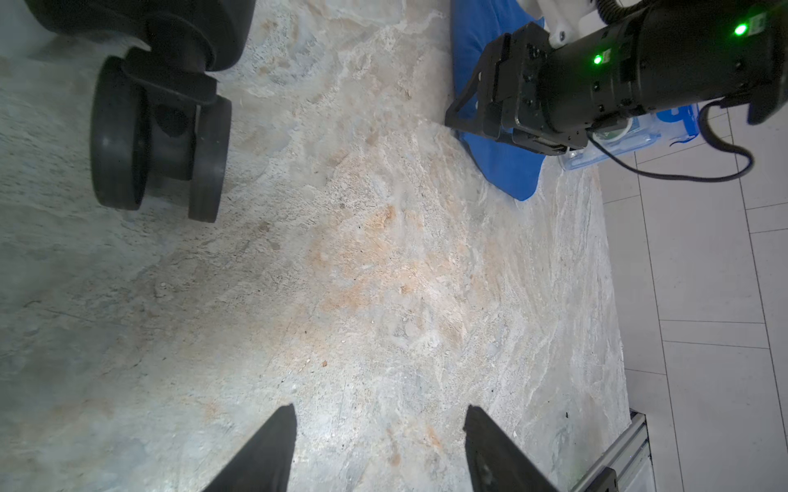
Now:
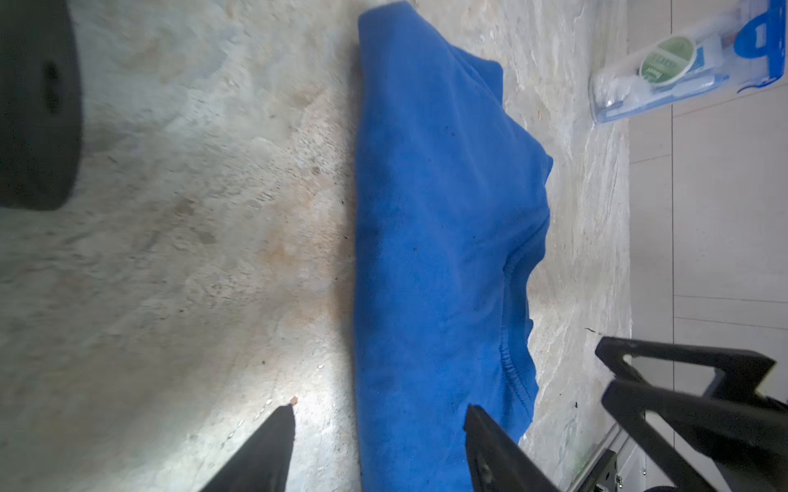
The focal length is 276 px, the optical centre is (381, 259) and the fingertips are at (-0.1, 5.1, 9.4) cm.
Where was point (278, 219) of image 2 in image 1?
[318, 236]
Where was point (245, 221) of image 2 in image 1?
[297, 237]
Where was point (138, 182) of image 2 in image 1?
[241, 211]
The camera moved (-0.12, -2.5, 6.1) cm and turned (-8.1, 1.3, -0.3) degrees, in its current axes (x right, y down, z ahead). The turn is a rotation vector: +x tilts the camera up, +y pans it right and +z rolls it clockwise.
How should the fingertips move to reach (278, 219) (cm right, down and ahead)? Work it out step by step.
Match in image 1: (318, 236)
Lens distortion: small
Without the rotation = (318, 236) rotated by (8.1, -1.3, 0.3) degrees = (310, 195)
Parallax in x = 310 - 278 = 32 px
Pixels from centre = 310 - 381 = -71 px
Depth = (focal length · move right - pixels from centre · move ahead) / parallax = (276 · (-0.12) - (-71) · 6.1) / 32 = (-33.12 - (-433.1)) / 32 = 399.98 / 32 = 12.5 cm
Right of the camera = (x - centre x) · depth / focal length = (278 - 381) · 12.5 / 276 = -4.7 cm
Down from the camera = (y - centre y) · depth / focal length = (219 - 259) · 12.5 / 276 = -1.8 cm
Offset = (right, down, depth) - fingertips = (-4.7, -1.8, 12.5) - (-0.1, 5.1, 9.4) = (-4.6, -6.9, 3.1) cm
Between the fingers? no
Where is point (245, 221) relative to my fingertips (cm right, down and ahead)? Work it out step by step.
Match in image 1: (297, 237)
Lens distortion: small
Without the rotation = (297, 237) rotated by (8.1, -1.3, 0.3) degrees = (288, 196)
Parallax in x = 288 - 245 = 43 px
Pixels from centre = 288 - 381 = -93 px
Depth = (focal length · move right - pixels from centre · move ahead) / parallax = (276 · (-0.12) - (-93) · 6.1) / 43 = (-33.12 - (-567.3)) / 43 = 534.18 / 43 = 12.4 cm
Right of the camera = (x - centre x) · depth / focal length = (245 - 381) · 12.4 / 276 = -6.1 cm
Down from the camera = (y - centre y) · depth / focal length = (221 - 259) · 12.4 / 276 = -1.7 cm
Offset = (right, down, depth) - fingertips = (-6.1, -1.7, 12.4) - (-0.1, 5.1, 9.4) = (-6.0, -6.8, 3.0) cm
Between the fingers? no
